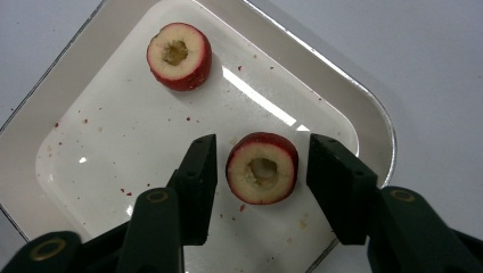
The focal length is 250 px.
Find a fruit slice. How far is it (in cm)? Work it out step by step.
Pixel: (178, 55)
Edge pixels: (179, 23), (179, 90)
Apparent size = 90 − 23 = 67 px
Physical size ≈ 3.0 cm
Distance = focal length × physical size / apparent size = 250 × 3.0 / 67 = 11.2 cm
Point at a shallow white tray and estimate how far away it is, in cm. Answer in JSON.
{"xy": [99, 133], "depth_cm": 13.2}
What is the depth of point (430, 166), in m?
0.107
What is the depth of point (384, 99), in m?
0.112
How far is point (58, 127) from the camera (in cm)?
13.8
